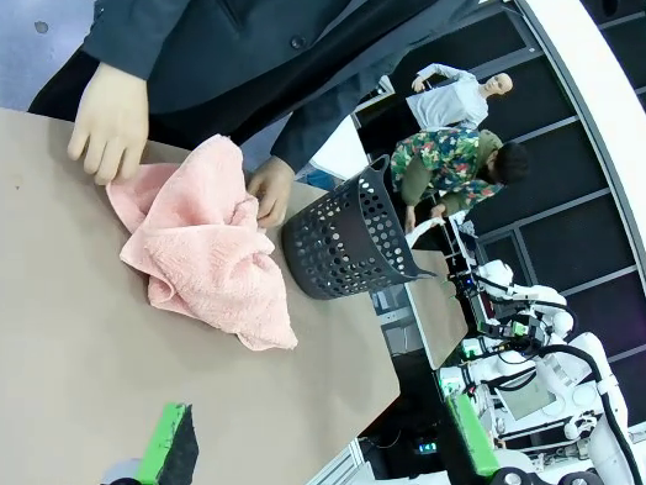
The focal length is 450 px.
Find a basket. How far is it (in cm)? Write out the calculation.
Pixel: (343, 244)
Edges: (330, 193), (369, 290)
Apparent size = √((369 − 330)² + (290 − 193)²) = 105 px
True size ≈ 20.2 cm
Distance from the camera = focal length × true size / apparent size = 450 × 20.2 / 105 = 86.6 cm
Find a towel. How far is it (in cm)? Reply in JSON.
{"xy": [190, 214], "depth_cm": 55.7}
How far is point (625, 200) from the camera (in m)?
3.86
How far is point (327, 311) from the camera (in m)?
0.97
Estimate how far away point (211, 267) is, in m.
0.55
